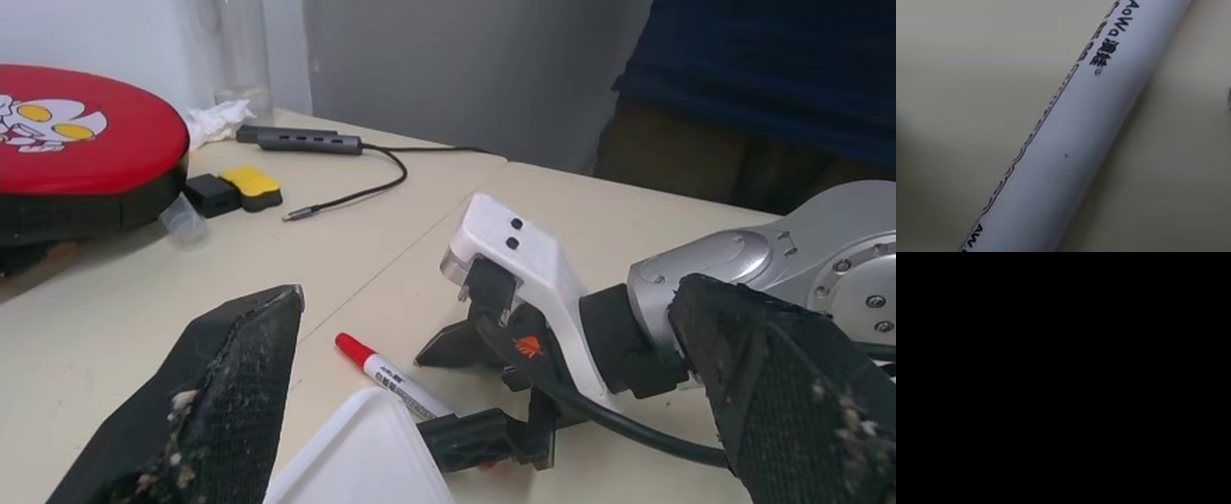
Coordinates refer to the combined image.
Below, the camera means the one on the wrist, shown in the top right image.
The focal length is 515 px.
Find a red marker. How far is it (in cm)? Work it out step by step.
Pixel: (1103, 94)
Edges: (1044, 114), (1108, 151)
Apparent size = √((1108 - 1044)² + (151 - 114)²) = 74 px
Actual size ≈ 1.3 cm
Distance from the camera = focal length × actual size / apparent size = 515 × 1.3 / 74 = 9.0 cm
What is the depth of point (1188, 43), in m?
0.109
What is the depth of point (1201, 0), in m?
0.113
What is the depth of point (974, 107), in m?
0.103
